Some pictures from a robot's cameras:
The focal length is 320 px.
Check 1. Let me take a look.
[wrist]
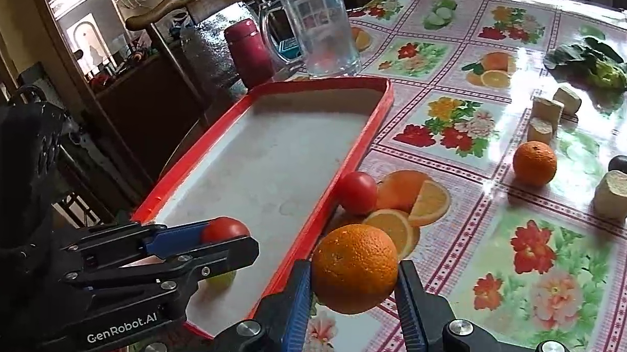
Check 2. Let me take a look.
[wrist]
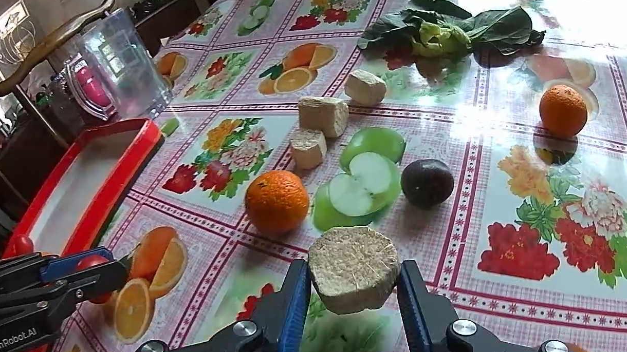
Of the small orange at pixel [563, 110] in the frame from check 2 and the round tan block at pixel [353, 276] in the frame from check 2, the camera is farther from the small orange.
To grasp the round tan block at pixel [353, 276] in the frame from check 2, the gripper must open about 3.2 cm.
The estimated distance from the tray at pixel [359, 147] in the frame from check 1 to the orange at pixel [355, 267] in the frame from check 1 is 17.0 cm.
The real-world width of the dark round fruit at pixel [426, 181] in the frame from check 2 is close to 2.7 cm.
